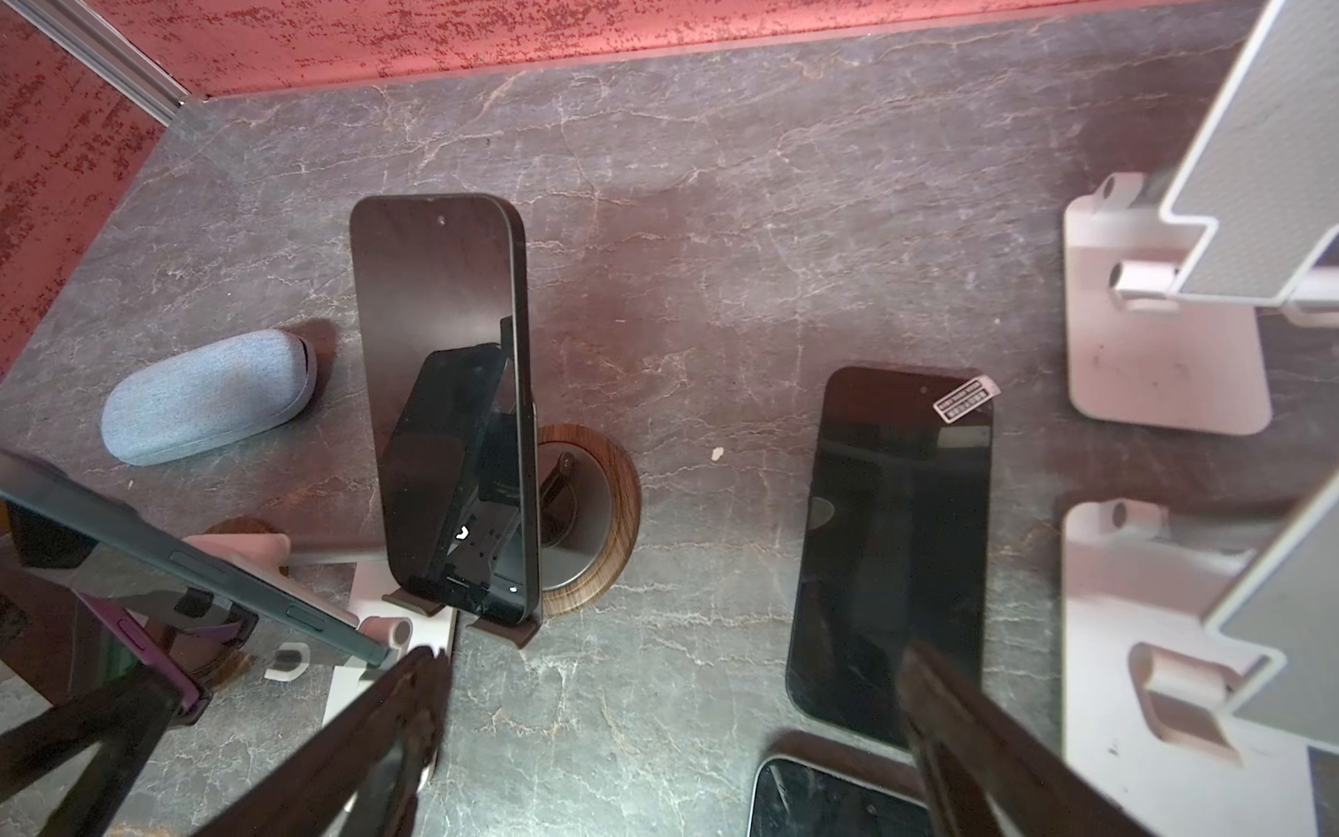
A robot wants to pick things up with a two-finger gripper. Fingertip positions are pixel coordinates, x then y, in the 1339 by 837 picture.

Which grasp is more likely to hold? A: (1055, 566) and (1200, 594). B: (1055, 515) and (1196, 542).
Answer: B

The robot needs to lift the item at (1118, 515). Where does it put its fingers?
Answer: [[1100, 478], [1147, 572]]

